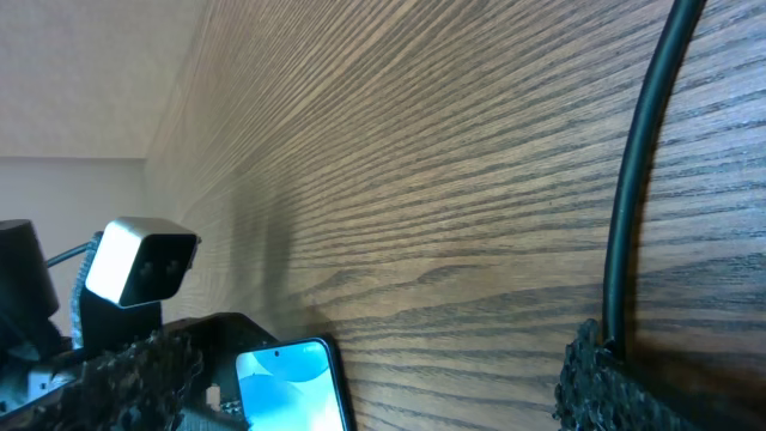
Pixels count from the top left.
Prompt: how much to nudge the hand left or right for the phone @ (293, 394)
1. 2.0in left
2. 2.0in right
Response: 1

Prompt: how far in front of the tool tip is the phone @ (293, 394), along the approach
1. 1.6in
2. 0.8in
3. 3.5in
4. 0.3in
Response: 3

